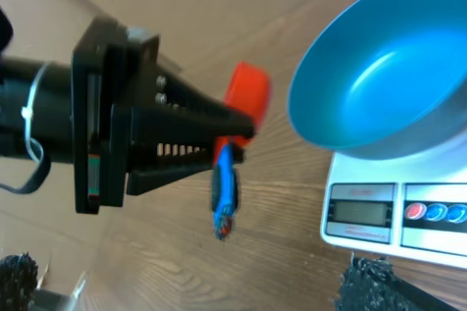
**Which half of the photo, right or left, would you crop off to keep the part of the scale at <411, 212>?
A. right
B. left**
B

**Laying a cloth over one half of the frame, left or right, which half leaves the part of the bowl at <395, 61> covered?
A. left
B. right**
B

